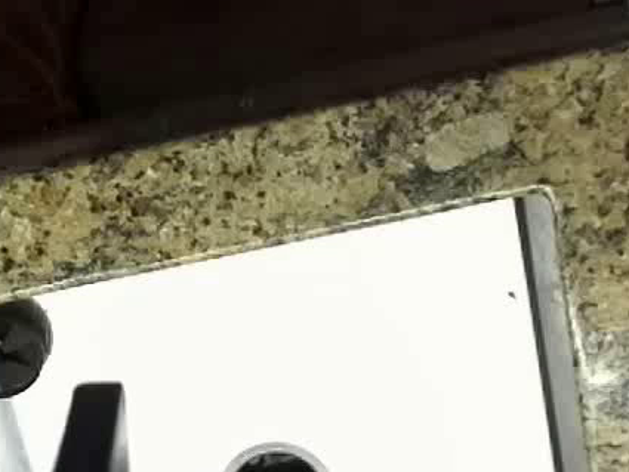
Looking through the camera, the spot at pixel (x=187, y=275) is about 38 inches away.
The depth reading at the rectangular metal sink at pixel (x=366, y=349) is 39 inches.
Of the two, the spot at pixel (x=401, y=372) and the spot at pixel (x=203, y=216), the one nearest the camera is the spot at pixel (x=203, y=216).
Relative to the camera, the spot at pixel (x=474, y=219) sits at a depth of 37 inches.
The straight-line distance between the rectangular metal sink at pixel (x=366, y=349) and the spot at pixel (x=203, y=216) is 10 inches.
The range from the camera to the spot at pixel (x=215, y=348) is 39 inches.
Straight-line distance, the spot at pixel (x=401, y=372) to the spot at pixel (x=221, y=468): 8 inches.
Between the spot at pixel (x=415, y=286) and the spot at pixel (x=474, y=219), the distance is 3 inches.
